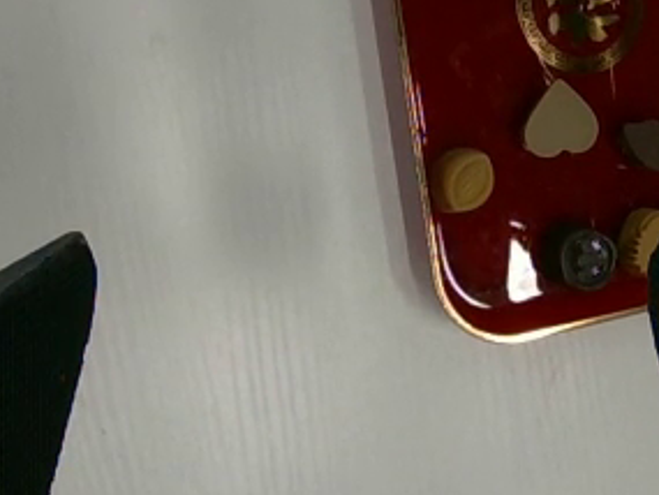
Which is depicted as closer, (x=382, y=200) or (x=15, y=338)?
(x=15, y=338)

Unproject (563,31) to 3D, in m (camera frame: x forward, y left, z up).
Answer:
(0.338, -0.090, 0.083)

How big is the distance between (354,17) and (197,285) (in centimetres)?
11.0

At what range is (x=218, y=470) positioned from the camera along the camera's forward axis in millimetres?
331

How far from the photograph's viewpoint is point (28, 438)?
128 mm

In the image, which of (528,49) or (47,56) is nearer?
(47,56)

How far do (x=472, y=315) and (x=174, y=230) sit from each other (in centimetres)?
11.1

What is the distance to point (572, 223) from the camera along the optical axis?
341 mm

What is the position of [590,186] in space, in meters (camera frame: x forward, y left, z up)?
(0.347, -0.102, 0.024)

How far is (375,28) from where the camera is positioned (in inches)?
12.79

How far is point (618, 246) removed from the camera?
0.34 m

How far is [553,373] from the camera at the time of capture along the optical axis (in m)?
0.35

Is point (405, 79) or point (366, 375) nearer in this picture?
point (405, 79)

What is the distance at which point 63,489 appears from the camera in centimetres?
32.0

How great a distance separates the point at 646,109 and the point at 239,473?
20.6cm

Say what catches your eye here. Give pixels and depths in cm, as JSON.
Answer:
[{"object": "chocolate", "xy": [563, 121], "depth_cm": 32.8}]

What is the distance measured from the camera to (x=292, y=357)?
33.2cm
